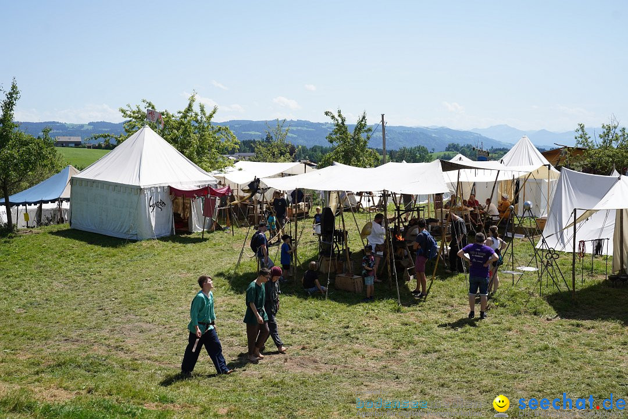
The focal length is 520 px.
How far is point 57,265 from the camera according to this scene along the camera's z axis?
48.2 ft

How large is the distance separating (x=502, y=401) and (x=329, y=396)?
2.05 m

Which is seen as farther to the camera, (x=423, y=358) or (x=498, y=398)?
(x=423, y=358)

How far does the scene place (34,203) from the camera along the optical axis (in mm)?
24922

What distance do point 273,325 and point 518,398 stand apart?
12.0 feet

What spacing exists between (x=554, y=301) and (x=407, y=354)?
4267 mm

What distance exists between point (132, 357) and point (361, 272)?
5541 millimetres

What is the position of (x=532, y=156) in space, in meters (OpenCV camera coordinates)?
(10.37, -2.50, 24.62)

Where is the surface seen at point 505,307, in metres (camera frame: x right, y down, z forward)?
(3.80, 1.95, 10.33)

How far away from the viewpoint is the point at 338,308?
10688 millimetres

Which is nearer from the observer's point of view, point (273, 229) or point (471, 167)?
point (471, 167)

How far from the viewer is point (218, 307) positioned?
35.5ft

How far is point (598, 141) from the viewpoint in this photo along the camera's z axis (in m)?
35.6

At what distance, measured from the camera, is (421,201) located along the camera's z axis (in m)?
32.5

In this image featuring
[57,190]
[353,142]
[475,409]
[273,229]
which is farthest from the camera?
[353,142]

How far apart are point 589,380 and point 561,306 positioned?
3941 millimetres

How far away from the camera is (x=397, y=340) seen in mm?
8719

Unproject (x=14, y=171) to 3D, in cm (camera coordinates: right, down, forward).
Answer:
(-1074, -136, 1858)

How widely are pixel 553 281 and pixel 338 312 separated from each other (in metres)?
4.84

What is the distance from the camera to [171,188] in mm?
18906

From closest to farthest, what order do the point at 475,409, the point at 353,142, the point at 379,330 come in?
the point at 475,409
the point at 379,330
the point at 353,142

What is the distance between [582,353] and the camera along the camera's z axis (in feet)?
25.3
